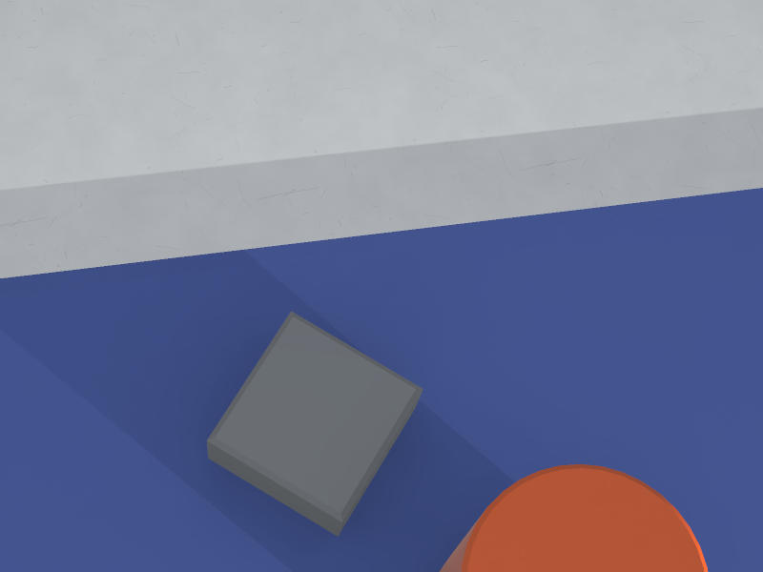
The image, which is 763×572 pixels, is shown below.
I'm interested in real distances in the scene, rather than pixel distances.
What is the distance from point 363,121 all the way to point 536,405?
1724mm

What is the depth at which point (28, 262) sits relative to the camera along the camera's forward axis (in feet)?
6.424

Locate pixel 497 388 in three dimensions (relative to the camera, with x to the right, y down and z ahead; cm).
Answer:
(2.7, 2.4, 36.0)

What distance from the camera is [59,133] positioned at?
2.021m

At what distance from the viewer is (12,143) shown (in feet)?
6.596

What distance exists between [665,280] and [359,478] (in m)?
0.095

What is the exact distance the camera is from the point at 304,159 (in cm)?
203.9

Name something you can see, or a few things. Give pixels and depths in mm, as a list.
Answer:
- block [313, 422]: 334 mm

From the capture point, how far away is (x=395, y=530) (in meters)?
0.347

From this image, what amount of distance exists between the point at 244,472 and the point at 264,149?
5.639ft

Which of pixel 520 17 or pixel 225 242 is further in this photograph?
pixel 520 17

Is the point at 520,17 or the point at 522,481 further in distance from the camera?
the point at 520,17

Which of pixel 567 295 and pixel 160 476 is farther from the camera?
pixel 567 295

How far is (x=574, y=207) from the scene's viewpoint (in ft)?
6.724

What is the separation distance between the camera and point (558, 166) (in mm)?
2068

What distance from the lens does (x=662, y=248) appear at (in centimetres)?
37.6

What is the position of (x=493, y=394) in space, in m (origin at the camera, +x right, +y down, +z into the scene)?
(0.026, 0.025, 0.360)
